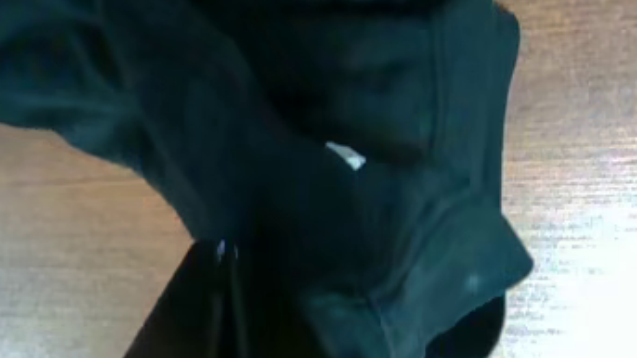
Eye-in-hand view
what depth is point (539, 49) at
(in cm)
The depth is 23.6 centimeters.
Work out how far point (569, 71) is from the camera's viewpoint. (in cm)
Point (569, 71) sits about 23.7 centimeters away.
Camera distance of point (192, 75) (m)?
About 0.234 meters.
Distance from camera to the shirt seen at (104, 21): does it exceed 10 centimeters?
Yes.
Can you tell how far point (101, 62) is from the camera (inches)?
It's about 9.6 inches away.
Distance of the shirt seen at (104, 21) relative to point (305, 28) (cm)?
Best guess: 8.1 centimeters.
